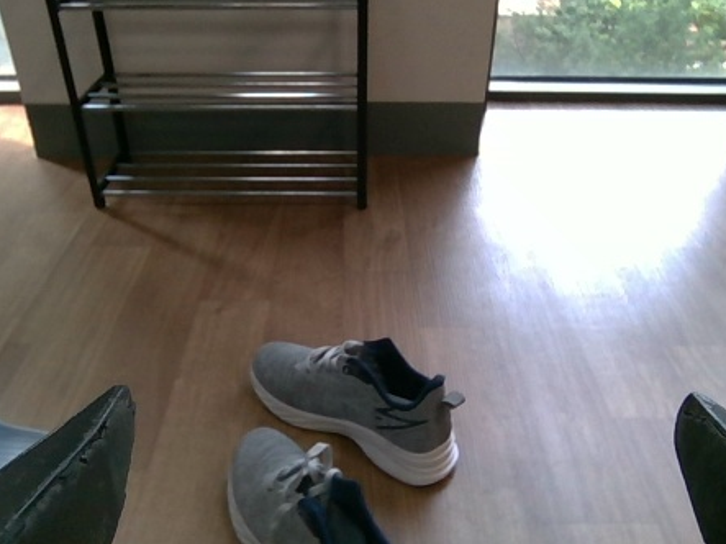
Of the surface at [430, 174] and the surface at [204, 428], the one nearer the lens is the surface at [204, 428].
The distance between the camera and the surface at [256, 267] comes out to 1020 mm.
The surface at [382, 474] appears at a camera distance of 703 mm.
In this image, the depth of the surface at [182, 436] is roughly 737 mm.
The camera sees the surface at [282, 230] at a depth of 1120 mm.
